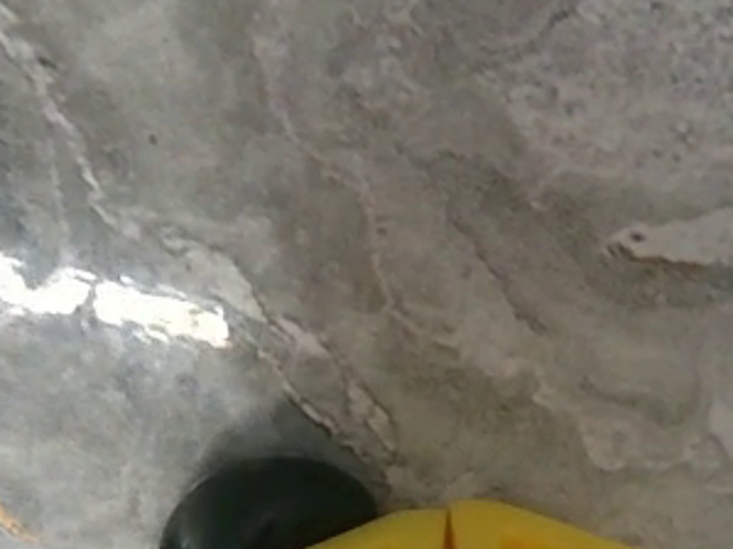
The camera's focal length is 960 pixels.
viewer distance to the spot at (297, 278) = 0.08 m.
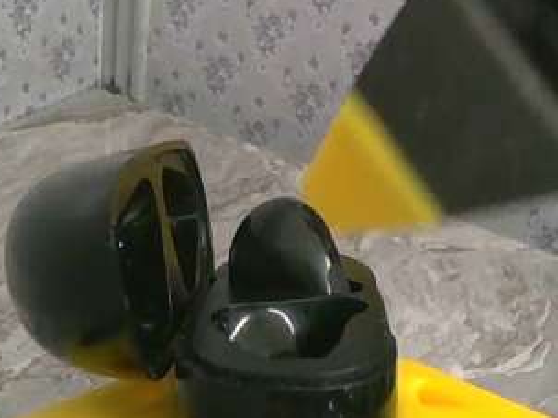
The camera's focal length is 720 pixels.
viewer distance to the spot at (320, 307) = 0.07 m.
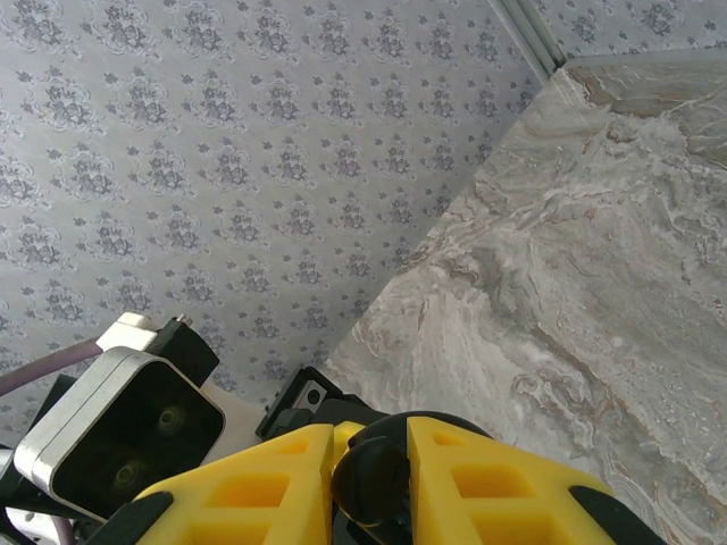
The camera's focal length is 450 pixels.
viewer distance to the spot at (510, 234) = 0.59 m.
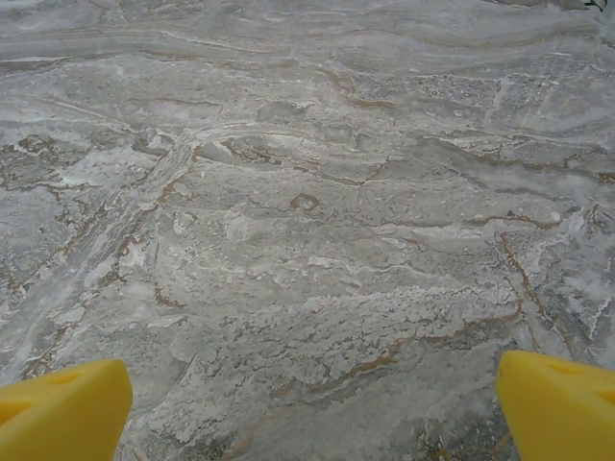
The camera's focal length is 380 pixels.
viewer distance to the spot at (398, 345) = 0.15 m.
